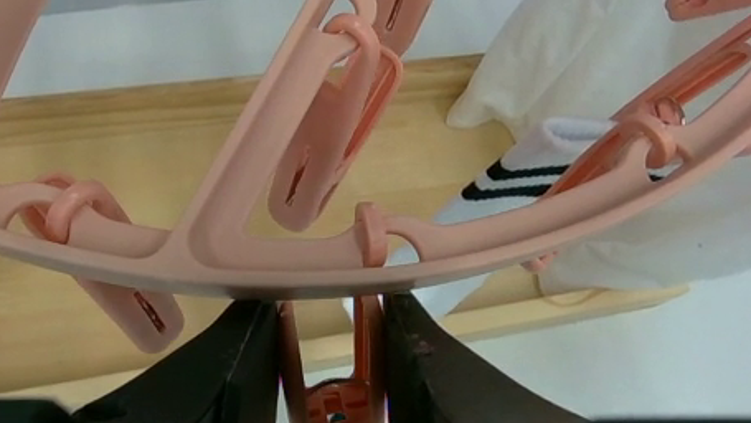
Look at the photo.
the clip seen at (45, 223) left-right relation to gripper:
left
